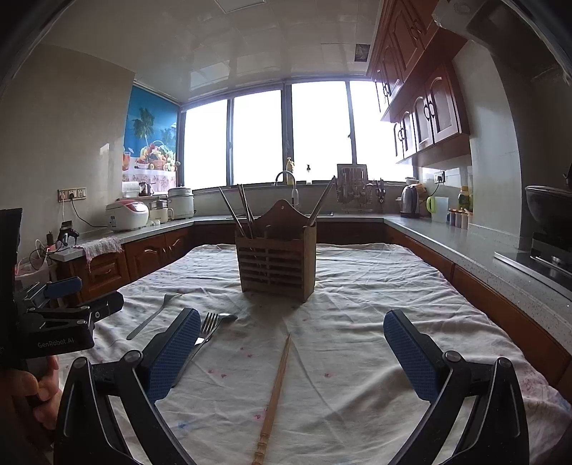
**Question:** Please give distance of the chopstick at 269,419 from the slatted wooden utensil holder at 279,262. (in centimetres)
**Answer:** about 28.1 cm

**Question:** Tell me the width of the slatted wooden utensil holder at 279,262 in the real world. (in centimetres)
**Answer:** about 15.7 cm

**Question:** The slatted wooden utensil holder at 279,262 is how far from the camera, in centimetres?
**Answer:** about 40.5 cm

